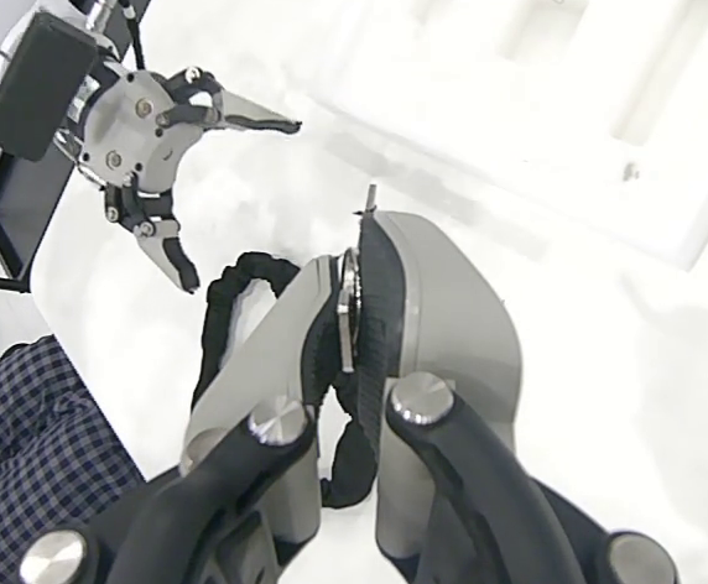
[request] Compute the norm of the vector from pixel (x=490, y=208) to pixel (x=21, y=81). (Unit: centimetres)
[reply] Roughly 28.7 centimetres.
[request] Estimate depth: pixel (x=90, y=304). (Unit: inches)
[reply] 27.3 inches.
